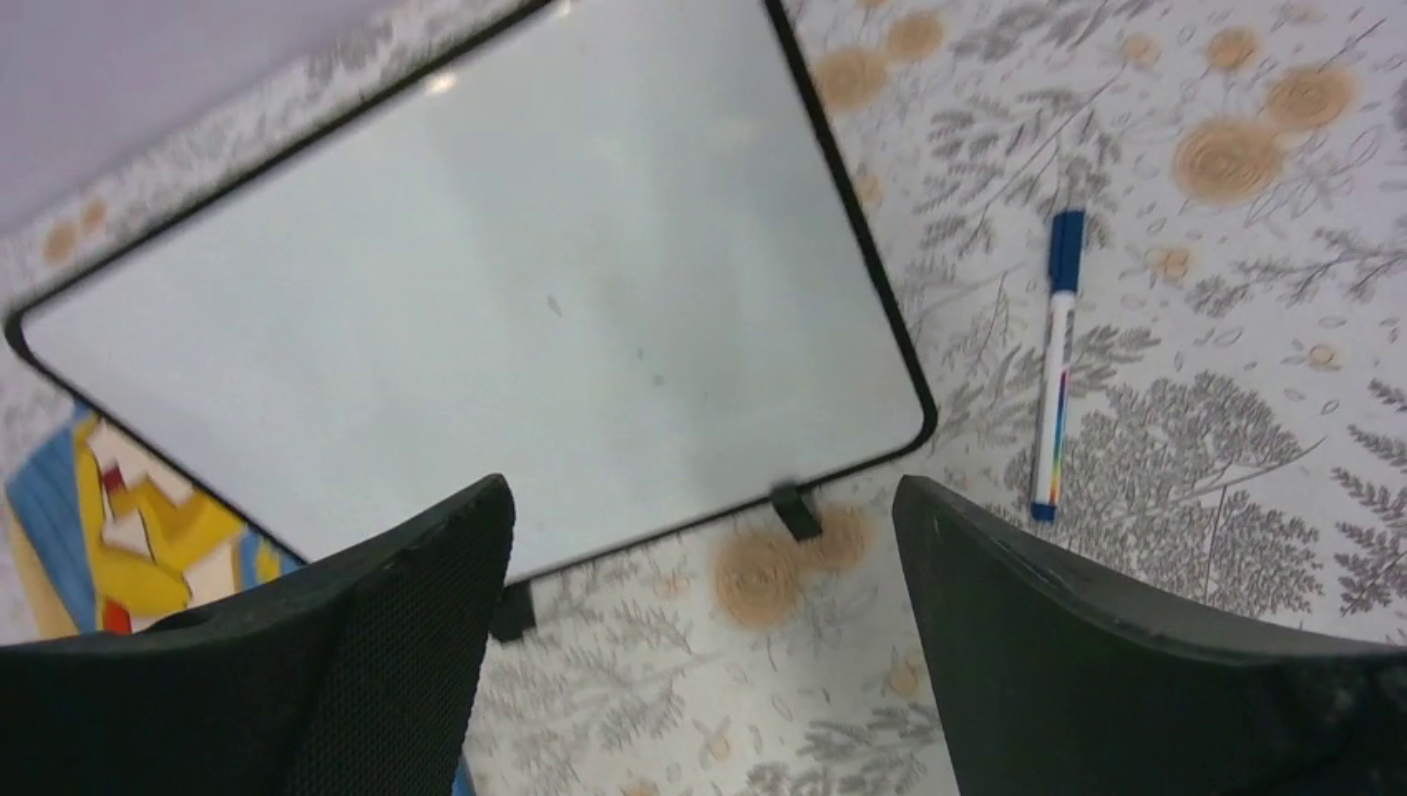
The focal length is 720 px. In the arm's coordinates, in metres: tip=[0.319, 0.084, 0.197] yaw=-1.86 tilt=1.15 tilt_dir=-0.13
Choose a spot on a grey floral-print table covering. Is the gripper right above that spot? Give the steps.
Grey floral-print table covering: pixel (715, 675)
Spot straight below the gripper: (854, 545)
Gap right in the image ≈ -0.067 m
Gap up in the image ≈ -0.059 m
Image right, in the arm's axes = (cos(yaw), sin(yaw)) = (cos(-1.86), sin(-1.86)) = (-0.285, -0.958)
Image up, in the arm's axes = (-sin(yaw), cos(yaw)) = (0.958, -0.285)
Move = gap right × image right + gap up × image up = -0.067 × (-0.285, -0.958) + (-0.059) × (0.958, -0.285) = (-0.037, 0.081) m
Target = tip + move = (0.319, 0.084) + (-0.037, 0.081) = (0.282, 0.165) m
Distance to move = √((-0.037)² + 0.081²) = 0.089 m
Lined up (within 0.02 m)? 0.089 ≥ 0.02, so no
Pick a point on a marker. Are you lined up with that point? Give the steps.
Marker: pixel (1067, 228)
Spot straight below the gripper: (854, 545)
Gap right in the image ≈ 0.103 m
Gap up in the image ≈ 0.137 m
Image right, in the arm's axes = (cos(yaw), sin(yaw)) = (cos(-1.86), sin(-1.86)) = (-0.285, -0.958)
Image up, in the arm's axes = (-sin(yaw), cos(yaw)) = (0.958, -0.285)
Move = gap right × image right + gap up × image up = 0.103 × (-0.285, -0.958) + 0.137 × (0.958, -0.285) = (0.102, -0.138) m
Target = tip + move = (0.319, 0.084) + (0.102, -0.138) = (0.421, -0.054) m
Distance to move = √(0.102² + (-0.138)²) = 0.172 m
Lined up (within 0.02 m)? 0.172 ≥ 0.02, so no
